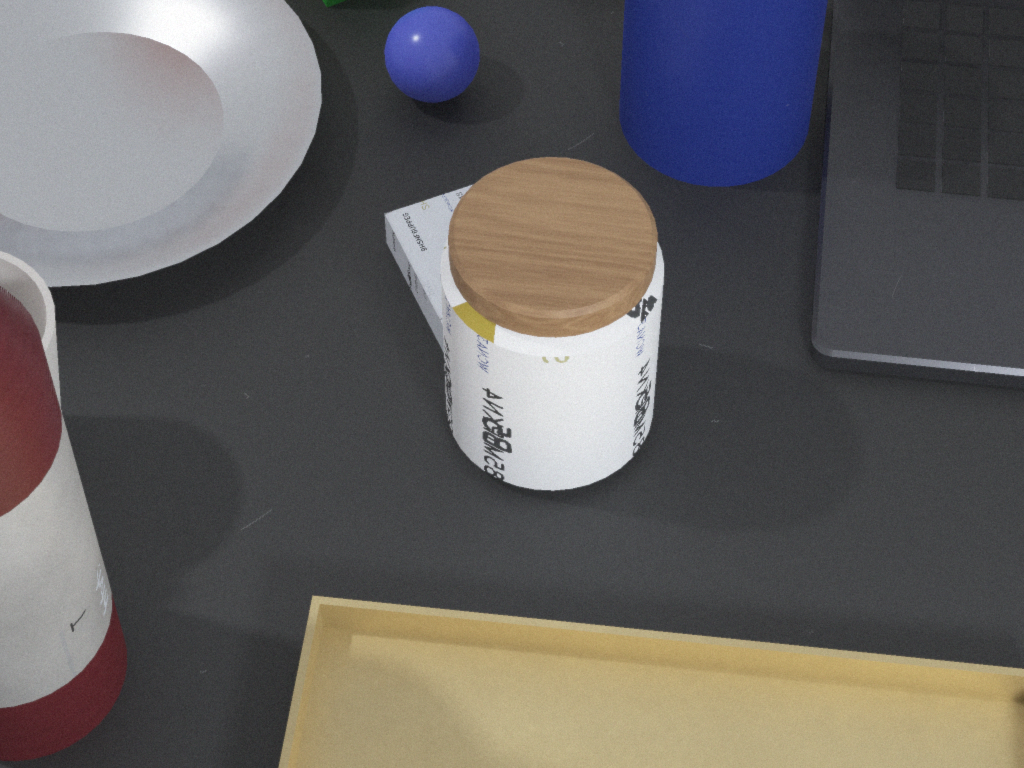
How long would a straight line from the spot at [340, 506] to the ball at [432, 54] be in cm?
21.1cm
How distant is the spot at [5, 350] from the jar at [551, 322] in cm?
20.6cm
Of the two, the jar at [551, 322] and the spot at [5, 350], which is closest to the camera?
The spot at [5, 350]
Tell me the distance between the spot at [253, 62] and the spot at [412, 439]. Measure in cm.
20.7cm
